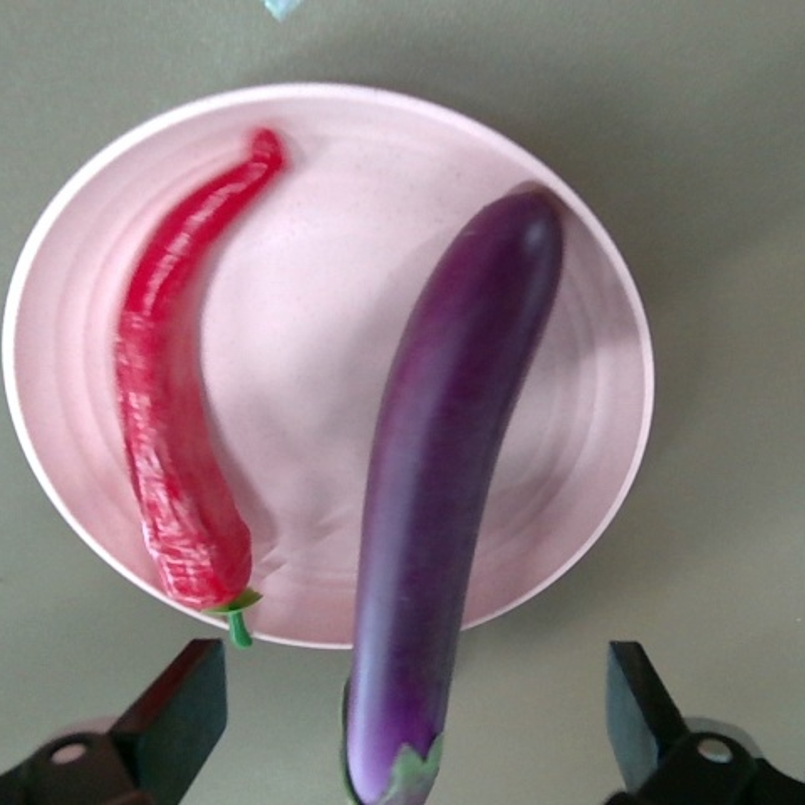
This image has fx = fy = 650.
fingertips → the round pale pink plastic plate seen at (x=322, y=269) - 11.5 centimetres.
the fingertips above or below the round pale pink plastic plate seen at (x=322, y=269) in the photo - Below.
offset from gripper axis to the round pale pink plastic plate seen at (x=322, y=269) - 3.2 centimetres left, 10.2 centimetres up.
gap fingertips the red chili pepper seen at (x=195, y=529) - 9.3 centimetres.
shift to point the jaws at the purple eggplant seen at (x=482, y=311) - 1.6 centimetres right, 8.7 centimetres up.
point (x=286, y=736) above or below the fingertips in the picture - Below.
